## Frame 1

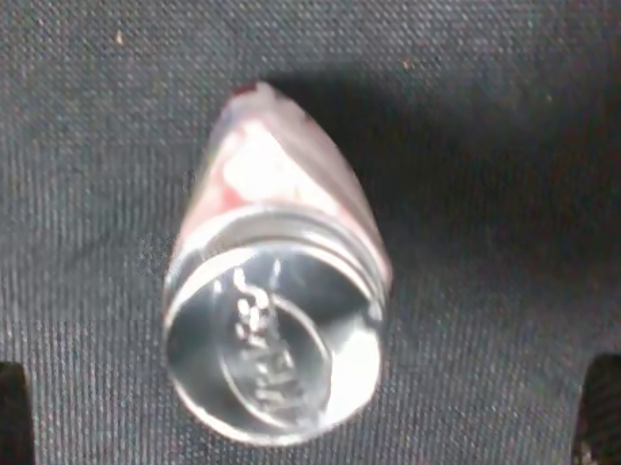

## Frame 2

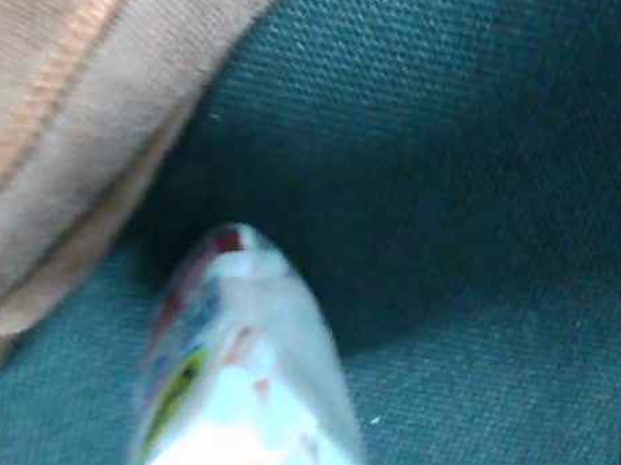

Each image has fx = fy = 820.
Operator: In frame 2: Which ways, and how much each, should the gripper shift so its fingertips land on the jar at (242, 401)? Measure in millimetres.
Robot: 8 mm left / 7 mm up / 6 mm back
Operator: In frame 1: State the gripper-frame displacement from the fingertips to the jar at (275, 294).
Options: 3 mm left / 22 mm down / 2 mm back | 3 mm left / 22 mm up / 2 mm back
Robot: 3 mm left / 22 mm up / 2 mm back
